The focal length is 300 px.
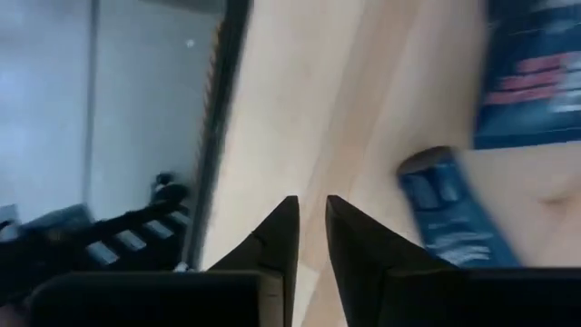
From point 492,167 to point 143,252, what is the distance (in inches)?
15.33

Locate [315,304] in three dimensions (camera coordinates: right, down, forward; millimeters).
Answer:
(17, 94, 195)

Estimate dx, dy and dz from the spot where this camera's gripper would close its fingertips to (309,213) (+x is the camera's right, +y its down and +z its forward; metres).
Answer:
(0.002, 0.013, 0.077)

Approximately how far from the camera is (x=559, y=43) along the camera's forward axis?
0.10 metres

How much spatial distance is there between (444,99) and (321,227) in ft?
0.32

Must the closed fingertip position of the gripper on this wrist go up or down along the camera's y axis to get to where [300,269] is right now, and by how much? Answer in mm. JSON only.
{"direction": "down", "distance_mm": 52}

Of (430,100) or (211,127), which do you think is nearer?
(430,100)

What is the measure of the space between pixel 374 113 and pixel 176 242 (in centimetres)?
35.1

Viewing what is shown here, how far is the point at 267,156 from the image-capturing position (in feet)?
0.64

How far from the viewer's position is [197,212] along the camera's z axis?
23.5 centimetres

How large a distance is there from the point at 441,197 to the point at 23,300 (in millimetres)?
443

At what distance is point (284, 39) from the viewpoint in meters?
0.17

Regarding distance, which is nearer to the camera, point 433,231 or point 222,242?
point 433,231

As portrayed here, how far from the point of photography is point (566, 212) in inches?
4.92

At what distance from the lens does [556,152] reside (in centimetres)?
12.4

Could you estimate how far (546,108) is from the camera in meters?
0.11

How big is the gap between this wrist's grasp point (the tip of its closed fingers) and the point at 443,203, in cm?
5.9

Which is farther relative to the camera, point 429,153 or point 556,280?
point 429,153

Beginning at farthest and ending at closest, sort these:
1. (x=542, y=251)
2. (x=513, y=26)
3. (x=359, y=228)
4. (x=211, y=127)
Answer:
1. (x=211, y=127)
2. (x=542, y=251)
3. (x=513, y=26)
4. (x=359, y=228)

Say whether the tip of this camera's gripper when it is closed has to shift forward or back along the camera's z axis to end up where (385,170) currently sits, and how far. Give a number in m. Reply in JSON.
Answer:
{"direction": "forward", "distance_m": 0.050}

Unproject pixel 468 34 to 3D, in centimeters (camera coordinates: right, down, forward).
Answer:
(8.0, -5.7, 13.1)

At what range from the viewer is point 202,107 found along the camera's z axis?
0.22 meters

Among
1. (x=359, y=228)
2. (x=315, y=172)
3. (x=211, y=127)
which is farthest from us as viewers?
(x=211, y=127)

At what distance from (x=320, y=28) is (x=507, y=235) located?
0.457ft

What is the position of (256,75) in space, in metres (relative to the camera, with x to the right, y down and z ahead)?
(-0.021, -0.055, 0.188)

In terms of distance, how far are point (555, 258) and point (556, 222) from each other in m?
0.02

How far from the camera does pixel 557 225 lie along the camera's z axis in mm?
127
